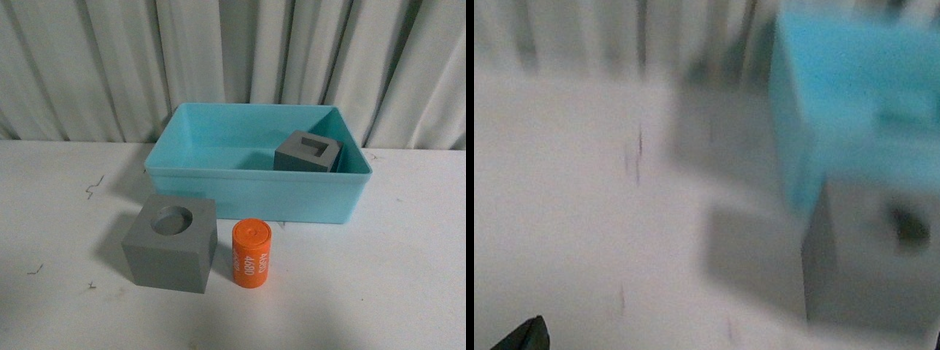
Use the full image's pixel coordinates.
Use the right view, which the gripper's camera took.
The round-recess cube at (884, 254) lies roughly 267 millimeters from the fingertips.
